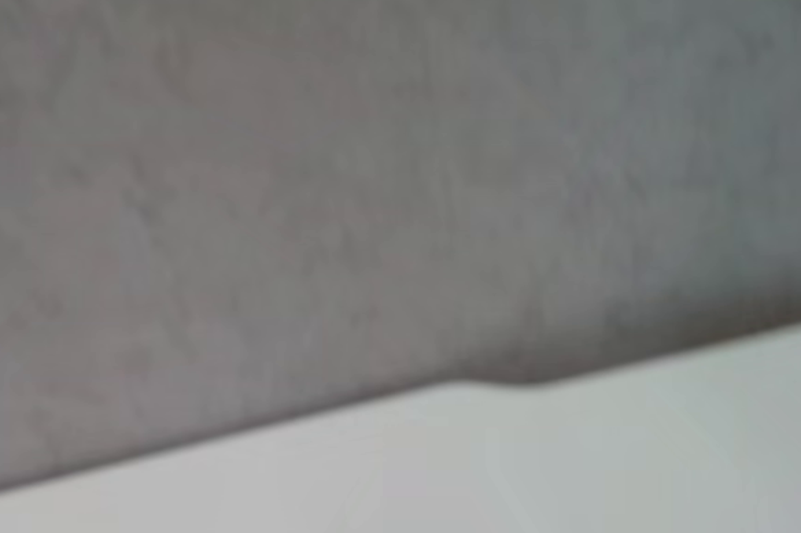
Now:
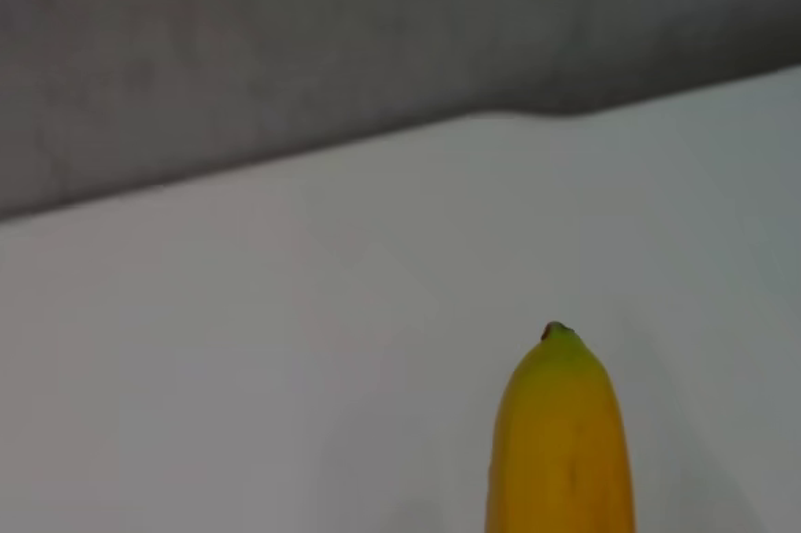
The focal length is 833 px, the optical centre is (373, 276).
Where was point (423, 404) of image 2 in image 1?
out of view
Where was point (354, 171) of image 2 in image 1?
[327, 426]
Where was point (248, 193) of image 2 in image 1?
[224, 449]
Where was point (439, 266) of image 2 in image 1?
[408, 525]
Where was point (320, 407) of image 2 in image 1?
out of view
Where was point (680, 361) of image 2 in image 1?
out of view
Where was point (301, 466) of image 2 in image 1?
out of view
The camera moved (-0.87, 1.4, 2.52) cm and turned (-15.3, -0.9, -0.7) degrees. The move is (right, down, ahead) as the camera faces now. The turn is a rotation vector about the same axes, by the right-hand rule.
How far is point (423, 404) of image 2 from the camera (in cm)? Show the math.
Match in image 1: out of view, so can't triangulate
Estimated depth ≈ 33.6 cm
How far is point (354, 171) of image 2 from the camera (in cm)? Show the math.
Match in image 1: (327, 426)
Lens distortion: small
With the camera's turn undone = (327, 426) rotated by (15.3, 0.9, 0.7) degrees = (340, 201)
Disparity in y = 201 - 171 = 30 px
Pixels from centre = 201 - 276 = -75 px
Depth = (focal length · move down - pixels from centre · move ahead) / disparity = (833 · 1.4 - (-75) · 2.52) / 30 = (1166.2 - (-189)) / 30 = 1355.2 / 30 = 45.2 cm
